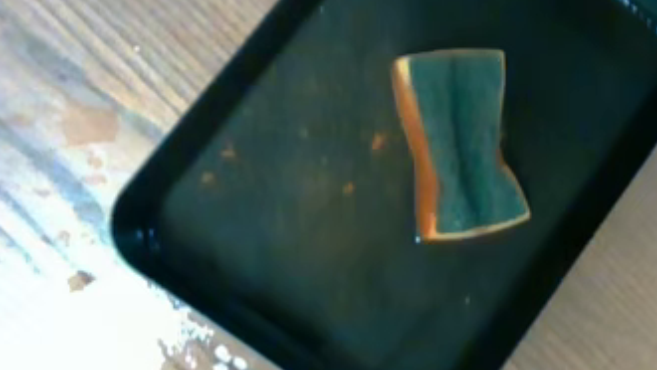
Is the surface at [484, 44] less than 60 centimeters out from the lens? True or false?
True
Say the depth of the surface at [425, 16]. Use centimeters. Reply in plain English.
Along the camera's viewing axis, the surface at [425, 16] is 34.1 centimeters out.
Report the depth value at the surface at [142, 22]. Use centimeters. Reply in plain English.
Seen from the camera, the surface at [142, 22] lies at a depth of 34.1 centimeters.
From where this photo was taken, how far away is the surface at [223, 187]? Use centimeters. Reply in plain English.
Measured from the camera, the surface at [223, 187] is 33.7 centimeters away.
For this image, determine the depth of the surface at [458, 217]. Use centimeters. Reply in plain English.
The image puts the surface at [458, 217] at a depth of 30.9 centimeters.
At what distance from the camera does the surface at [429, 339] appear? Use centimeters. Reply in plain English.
The surface at [429, 339] has a depth from the camera of 33.7 centimeters.
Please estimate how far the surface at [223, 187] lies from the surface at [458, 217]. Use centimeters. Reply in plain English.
The straight-line distance between the surface at [223, 187] and the surface at [458, 217] is 11.8 centimeters.
